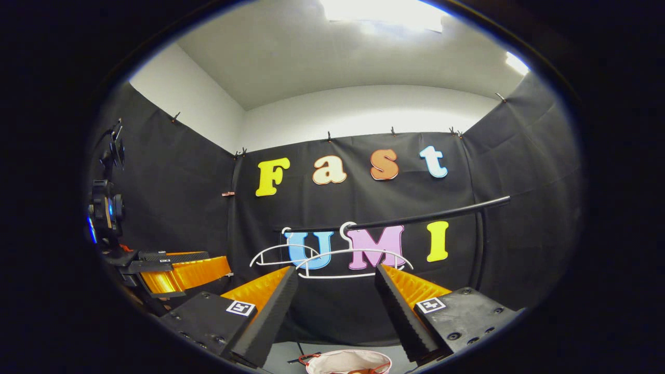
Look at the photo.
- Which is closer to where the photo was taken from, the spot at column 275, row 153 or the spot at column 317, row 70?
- The spot at column 275, row 153.
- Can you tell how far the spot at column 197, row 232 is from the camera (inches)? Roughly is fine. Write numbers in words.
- Thirty inches.
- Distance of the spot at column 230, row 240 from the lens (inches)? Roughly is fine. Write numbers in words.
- Thirty-nine inches.
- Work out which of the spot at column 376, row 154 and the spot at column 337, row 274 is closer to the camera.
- The spot at column 337, row 274.
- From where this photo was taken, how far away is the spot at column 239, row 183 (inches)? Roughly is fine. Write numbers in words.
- Forty-six inches.
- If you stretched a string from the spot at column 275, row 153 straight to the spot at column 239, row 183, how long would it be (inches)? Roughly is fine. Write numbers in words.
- Fifteen inches.
